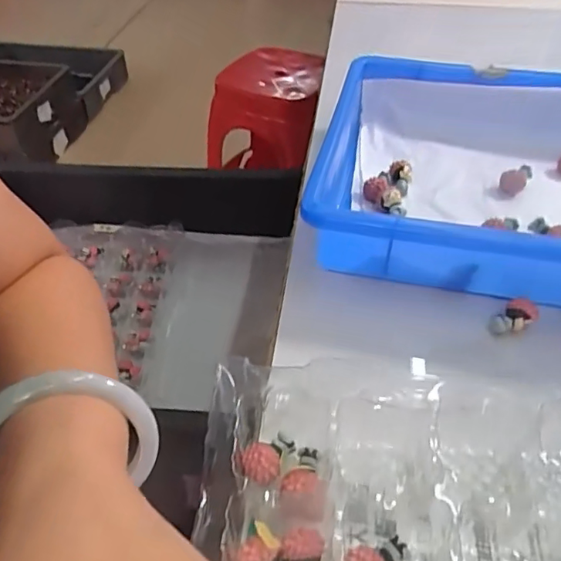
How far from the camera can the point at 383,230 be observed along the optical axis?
33.9 cm

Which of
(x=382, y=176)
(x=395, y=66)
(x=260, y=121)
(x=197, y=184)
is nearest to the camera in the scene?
(x=382, y=176)

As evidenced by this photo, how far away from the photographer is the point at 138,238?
81.1 cm

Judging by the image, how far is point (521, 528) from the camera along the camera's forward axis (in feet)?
0.86

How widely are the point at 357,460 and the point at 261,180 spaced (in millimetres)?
525

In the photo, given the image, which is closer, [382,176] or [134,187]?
[382,176]

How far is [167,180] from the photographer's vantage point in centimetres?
78.4

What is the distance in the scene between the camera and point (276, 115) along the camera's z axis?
1277mm

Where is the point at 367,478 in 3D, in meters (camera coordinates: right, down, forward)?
(0.045, 0.102, 0.282)

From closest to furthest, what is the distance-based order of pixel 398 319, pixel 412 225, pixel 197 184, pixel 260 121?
pixel 412 225
pixel 398 319
pixel 197 184
pixel 260 121

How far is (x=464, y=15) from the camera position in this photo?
770mm

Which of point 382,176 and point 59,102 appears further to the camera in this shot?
point 59,102

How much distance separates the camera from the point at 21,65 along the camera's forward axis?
78.88 inches

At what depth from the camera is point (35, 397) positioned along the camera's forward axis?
18.6 cm

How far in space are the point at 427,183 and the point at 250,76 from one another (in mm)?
974

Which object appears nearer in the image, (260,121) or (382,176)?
(382,176)

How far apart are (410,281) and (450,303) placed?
3.1 centimetres

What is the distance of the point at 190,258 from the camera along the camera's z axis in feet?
2.77

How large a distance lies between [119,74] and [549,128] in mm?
2164

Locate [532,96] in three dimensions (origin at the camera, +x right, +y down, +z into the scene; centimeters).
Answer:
(21.8, -16.0, 48.1)

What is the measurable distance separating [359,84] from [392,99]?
0.106ft

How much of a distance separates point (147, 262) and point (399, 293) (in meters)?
0.49

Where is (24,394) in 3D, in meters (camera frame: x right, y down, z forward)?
(-0.089, 0.039, 0.187)
